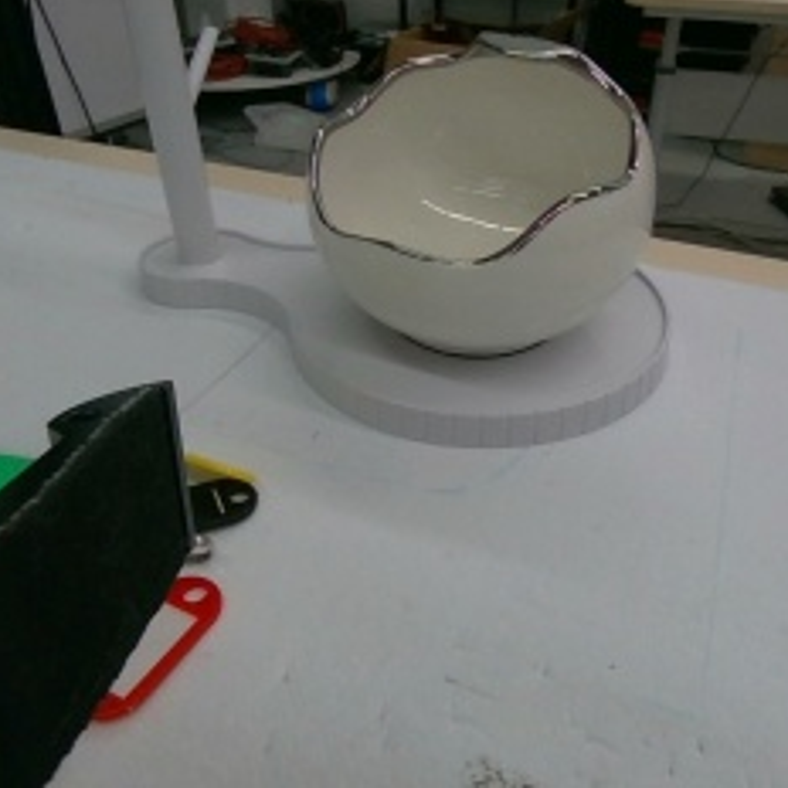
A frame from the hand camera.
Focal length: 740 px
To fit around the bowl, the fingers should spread 12 cm.
